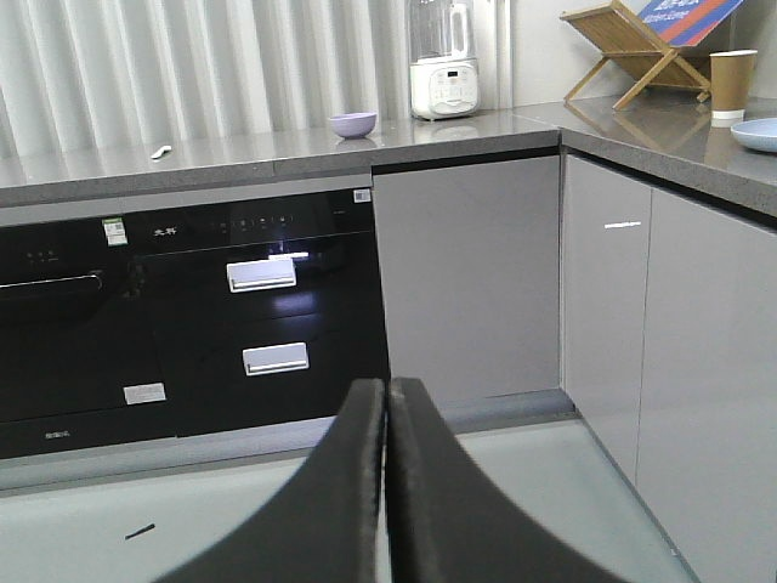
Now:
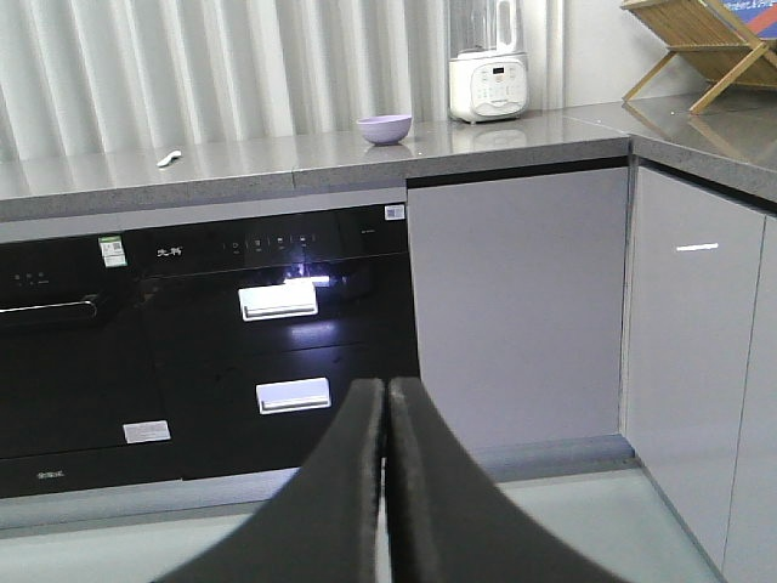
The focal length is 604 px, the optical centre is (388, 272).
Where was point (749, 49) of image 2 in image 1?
[661, 55]
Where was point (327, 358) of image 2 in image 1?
[305, 325]
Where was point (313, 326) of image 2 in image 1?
[293, 296]
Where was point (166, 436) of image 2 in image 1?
[162, 397]
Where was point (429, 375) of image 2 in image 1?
[394, 339]
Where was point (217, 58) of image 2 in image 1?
[202, 63]
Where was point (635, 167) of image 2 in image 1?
[564, 155]
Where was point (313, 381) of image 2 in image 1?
[293, 346]
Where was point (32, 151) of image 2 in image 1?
[29, 148]
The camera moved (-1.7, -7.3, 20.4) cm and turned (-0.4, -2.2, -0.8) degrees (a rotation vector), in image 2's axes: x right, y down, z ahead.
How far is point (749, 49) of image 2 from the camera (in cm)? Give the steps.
In image 1: (661, 55)
Lens distortion: small
With the camera's turn undone = (661, 55) rotated by (0.4, 2.2, 0.8) degrees = (693, 50)
Shift in x = 693 - 749 = -56 px
Pixels from centre = 693 - 388 = 305 px
Depth = (focal length * move right - pixels from centre * move ahead) / shift = (604 * (-1.7) - 305 * 20.4) / (-56) = (-1026.8 - 6222) / (-56) = -7248.8 / (-56) = 129.4 cm
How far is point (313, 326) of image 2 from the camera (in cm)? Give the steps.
In image 1: (293, 296)
Lens distortion: small
With the camera's turn undone = (293, 296) rotated by (0.4, 2.2, 0.8) degrees = (316, 291)
Shift in y = 291 - 326 = -35 px
Pixels from centre = 291 - 272 = 19 px
Depth = (focal length * move down - pixels from centre * move ahead) / shift = (604 * (-7.3) - 19 * 20.4) / (-35) = (-4409.2 - 387.6) / (-35) = -4796.8 / (-35) = 137.1 cm
